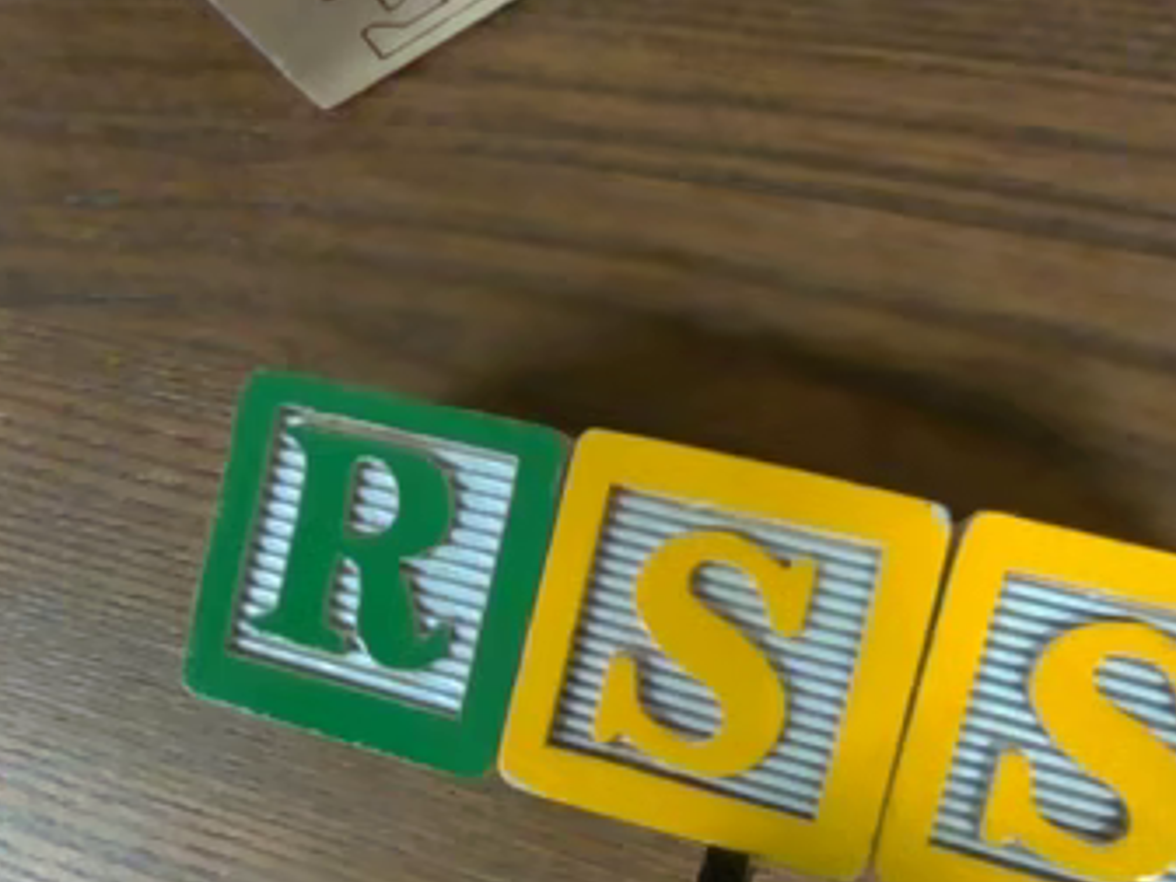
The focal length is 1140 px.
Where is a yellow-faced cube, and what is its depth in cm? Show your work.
Position in the image: (743, 572)
Edges: (536, 604), (909, 697)
Apparent span = √((909 − 536)² + (697 − 604)²) = 384 px
Physical span ≈ 3.0 cm
Depth = focal length × physical span ÷ apparent span = 1140 × 3.0 ÷ 384 = 8.9 cm
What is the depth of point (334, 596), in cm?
9.9
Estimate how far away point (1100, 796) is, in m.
0.085
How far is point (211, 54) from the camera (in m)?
0.136
